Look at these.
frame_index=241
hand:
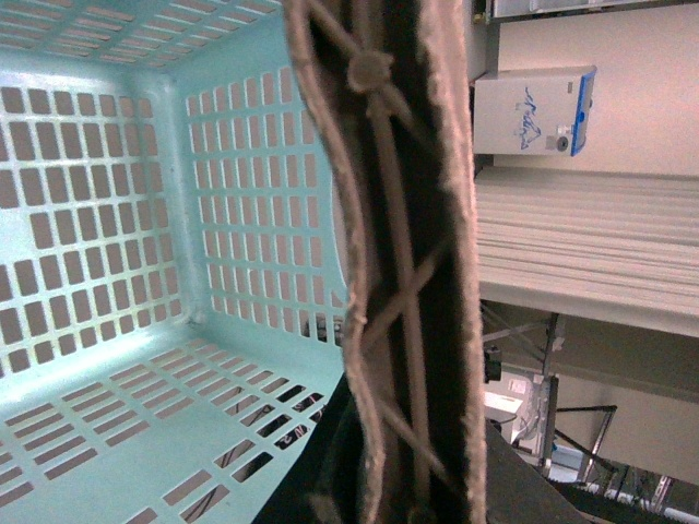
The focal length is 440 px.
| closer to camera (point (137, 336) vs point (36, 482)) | point (36, 482) |
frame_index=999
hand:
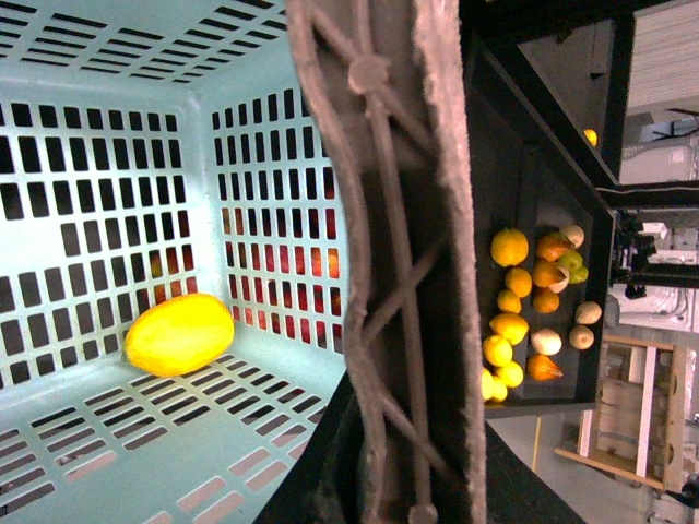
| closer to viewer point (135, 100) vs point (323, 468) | point (323, 468) |
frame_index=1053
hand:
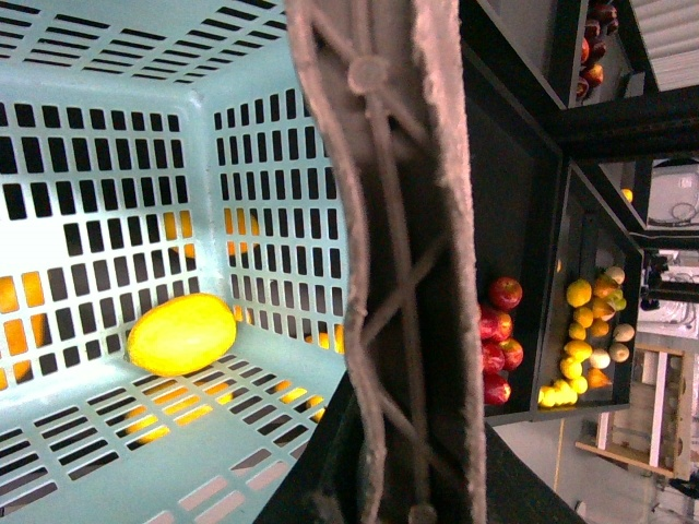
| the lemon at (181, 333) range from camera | 30.7 cm |
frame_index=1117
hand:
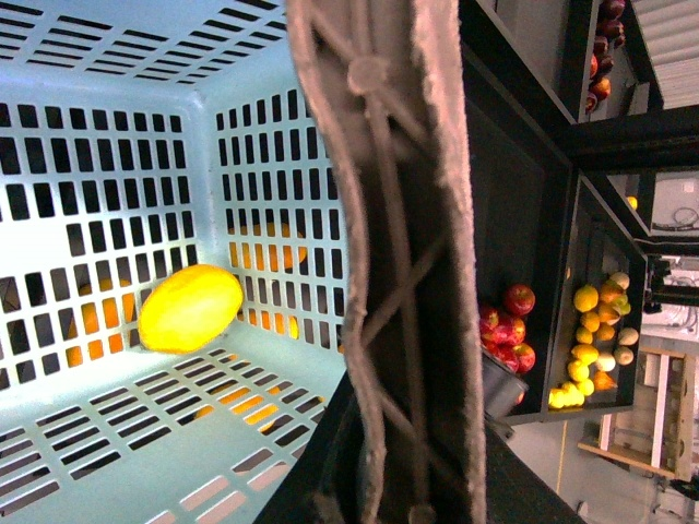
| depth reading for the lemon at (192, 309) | 30.7 cm |
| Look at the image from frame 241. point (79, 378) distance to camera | 30.4 cm |
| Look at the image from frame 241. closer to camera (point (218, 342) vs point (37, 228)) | point (37, 228) |
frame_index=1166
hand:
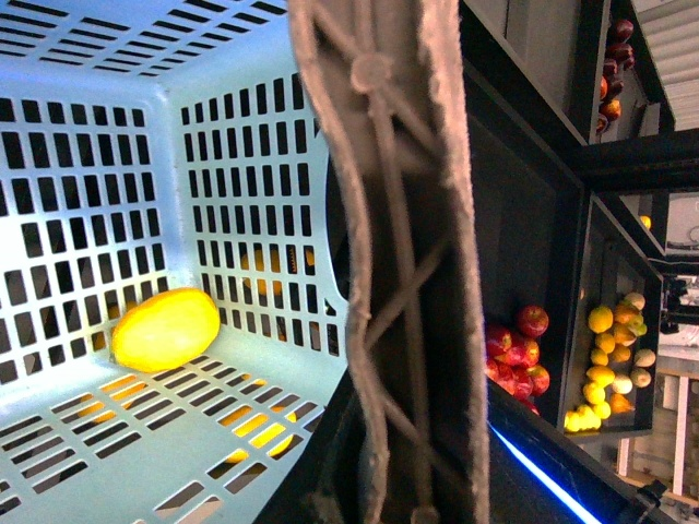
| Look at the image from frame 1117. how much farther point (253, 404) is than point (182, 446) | 4.0 cm |
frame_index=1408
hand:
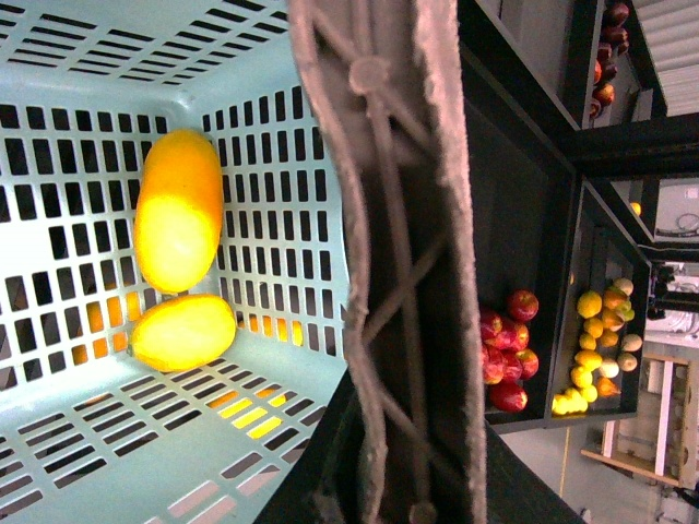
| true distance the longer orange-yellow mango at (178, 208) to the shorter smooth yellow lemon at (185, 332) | 8.6 cm |
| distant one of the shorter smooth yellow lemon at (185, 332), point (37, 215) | the shorter smooth yellow lemon at (185, 332) |
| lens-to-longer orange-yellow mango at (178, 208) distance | 27.5 cm |
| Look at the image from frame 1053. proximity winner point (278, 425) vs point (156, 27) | point (156, 27) |
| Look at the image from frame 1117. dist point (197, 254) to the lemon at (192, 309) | 5.2 cm |
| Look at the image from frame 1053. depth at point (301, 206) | 28.9 cm |
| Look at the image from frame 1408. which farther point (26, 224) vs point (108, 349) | point (108, 349) |
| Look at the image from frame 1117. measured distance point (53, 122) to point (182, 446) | 20.8 cm |
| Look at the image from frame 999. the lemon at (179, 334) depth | 31.3 cm |
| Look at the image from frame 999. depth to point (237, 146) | 30.6 cm |
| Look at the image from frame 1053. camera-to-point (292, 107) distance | 27.4 cm |
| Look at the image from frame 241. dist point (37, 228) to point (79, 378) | 10.7 cm |
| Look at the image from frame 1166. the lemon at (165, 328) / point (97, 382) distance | 5.6 cm |
